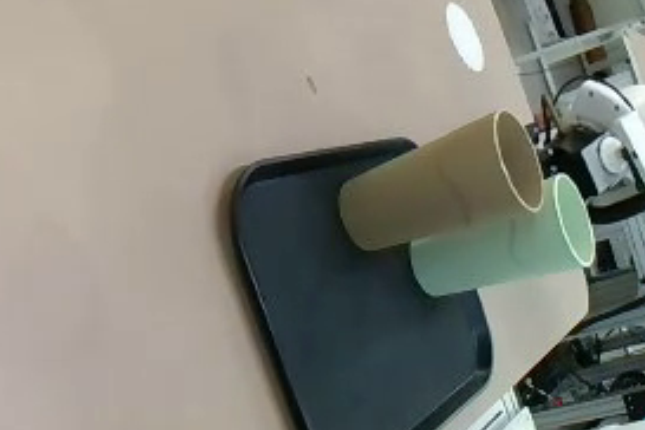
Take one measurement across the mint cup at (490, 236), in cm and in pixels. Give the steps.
True size ~ 17.3 cm
Endpoints: (409, 254), (587, 217)
Size in the image = sqrt((587 - 409)**2 + (254 - 217)**2) = 182 px
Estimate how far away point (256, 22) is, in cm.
68.1
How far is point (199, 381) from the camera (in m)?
0.544
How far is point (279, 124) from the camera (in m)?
0.680
